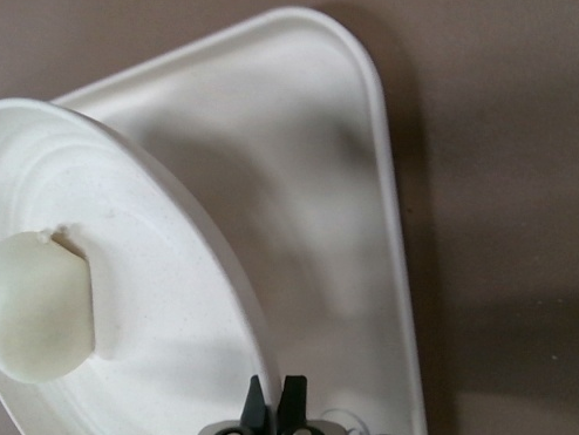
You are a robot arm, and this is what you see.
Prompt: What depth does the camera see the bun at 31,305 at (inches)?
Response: 7.6 in

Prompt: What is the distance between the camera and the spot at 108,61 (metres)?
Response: 0.237 m

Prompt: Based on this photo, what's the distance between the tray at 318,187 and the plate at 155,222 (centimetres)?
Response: 6.5 cm

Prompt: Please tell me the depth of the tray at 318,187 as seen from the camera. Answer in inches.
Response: 6.9 in

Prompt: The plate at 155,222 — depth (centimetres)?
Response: 17.9 cm

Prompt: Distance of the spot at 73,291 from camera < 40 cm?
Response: yes

